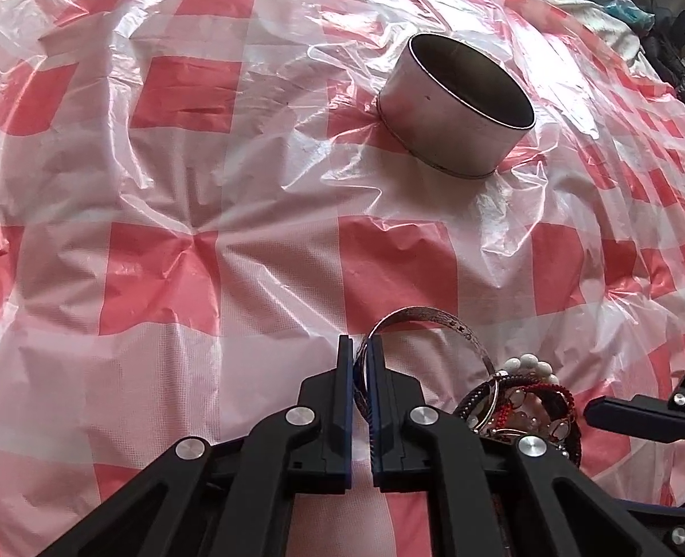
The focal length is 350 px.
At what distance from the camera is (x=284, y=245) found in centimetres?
15.6

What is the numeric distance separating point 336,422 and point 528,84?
1.256ft

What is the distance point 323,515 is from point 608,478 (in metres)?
0.168

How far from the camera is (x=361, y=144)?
0.623 feet

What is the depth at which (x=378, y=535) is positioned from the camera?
0.105m

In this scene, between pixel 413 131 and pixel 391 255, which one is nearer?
pixel 391 255

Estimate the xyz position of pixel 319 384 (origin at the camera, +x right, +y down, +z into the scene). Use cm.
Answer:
(-0.7, 3.0, 9.8)

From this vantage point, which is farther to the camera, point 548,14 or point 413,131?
point 548,14

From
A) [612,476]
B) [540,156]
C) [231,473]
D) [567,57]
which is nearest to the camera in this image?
[231,473]

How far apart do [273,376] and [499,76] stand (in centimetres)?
24.7

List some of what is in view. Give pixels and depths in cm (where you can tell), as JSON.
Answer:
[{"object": "tin", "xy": [457, 113], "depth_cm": 16.8}, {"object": "red-and-white checked plastic sheet", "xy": [184, 240], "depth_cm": 15.1}, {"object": "silver bangle", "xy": [438, 319]}]

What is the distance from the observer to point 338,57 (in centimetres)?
21.0

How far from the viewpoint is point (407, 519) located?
113 millimetres

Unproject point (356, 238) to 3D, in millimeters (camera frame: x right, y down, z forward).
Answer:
(7, -18, 161)

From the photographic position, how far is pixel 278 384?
12.6cm

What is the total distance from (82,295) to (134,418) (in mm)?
58

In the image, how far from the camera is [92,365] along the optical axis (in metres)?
0.104

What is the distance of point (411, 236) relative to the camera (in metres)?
0.165
